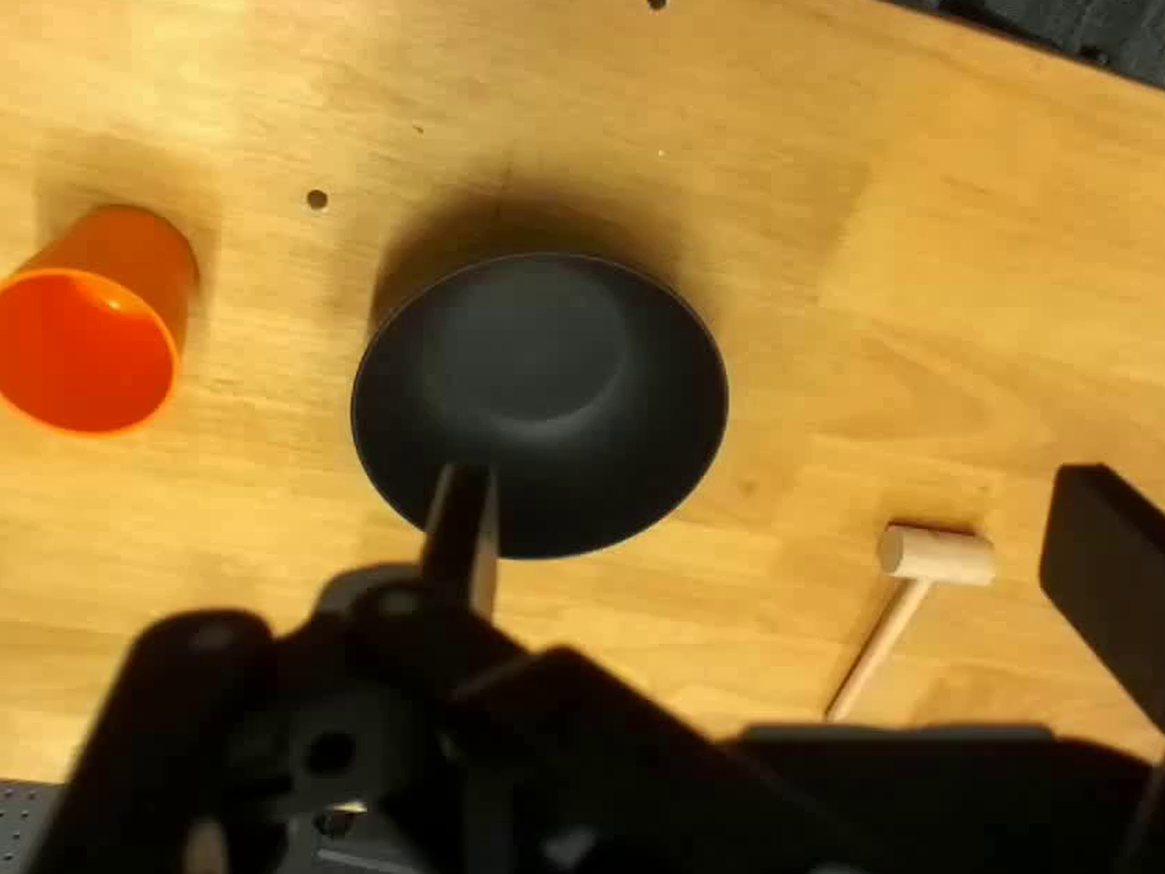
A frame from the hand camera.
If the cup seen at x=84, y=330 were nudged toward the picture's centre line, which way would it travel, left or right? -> right
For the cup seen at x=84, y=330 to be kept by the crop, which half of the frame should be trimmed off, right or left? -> right
